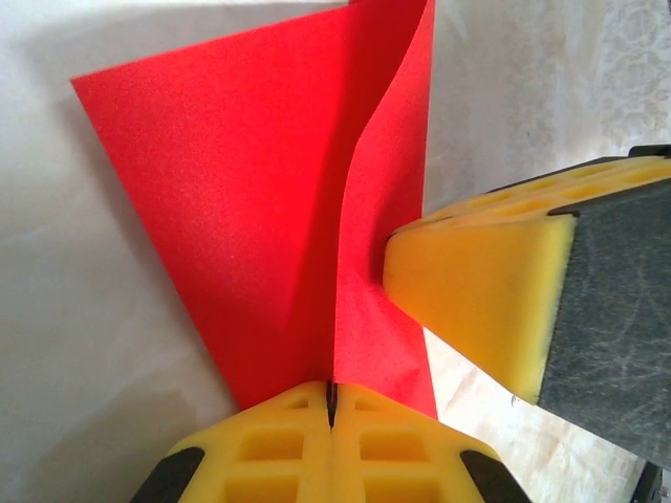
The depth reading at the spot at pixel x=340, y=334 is 9.5 centimeters.
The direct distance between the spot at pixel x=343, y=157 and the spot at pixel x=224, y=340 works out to 4.6 centimeters.
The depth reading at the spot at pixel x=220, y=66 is 7.2 centimeters.
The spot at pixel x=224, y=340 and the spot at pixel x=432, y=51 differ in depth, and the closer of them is the spot at pixel x=224, y=340.
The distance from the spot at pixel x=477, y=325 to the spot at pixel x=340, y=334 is 3.1 centimeters.
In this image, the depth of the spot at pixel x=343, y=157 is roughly 9.1 centimeters.
